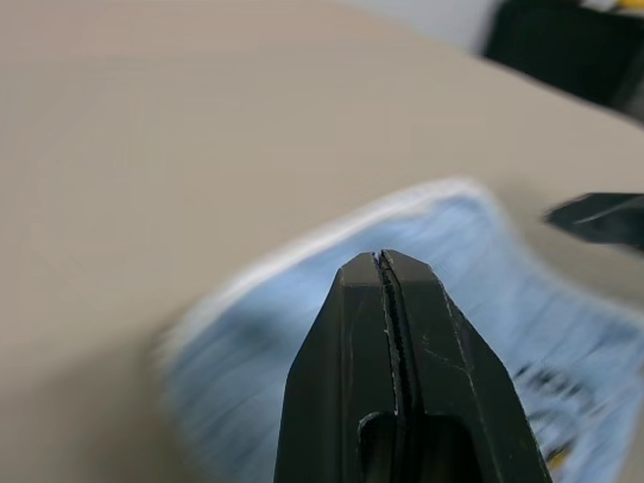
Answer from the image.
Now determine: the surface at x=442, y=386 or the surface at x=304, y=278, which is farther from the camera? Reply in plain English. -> Depth comparison of the surface at x=442, y=386 and the surface at x=304, y=278: the farther is the surface at x=304, y=278.
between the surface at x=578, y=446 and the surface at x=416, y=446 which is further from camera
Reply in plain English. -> Of the surface at x=578, y=446 and the surface at x=416, y=446, the one farther from the camera is the surface at x=578, y=446.
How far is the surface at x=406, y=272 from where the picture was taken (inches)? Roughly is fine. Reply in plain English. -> The camera sees the surface at x=406, y=272 at a depth of 3 in.
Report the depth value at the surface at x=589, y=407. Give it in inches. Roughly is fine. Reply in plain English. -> Relative to the camera, the surface at x=589, y=407 sits at a depth of 7 in.
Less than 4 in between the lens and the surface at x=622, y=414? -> no
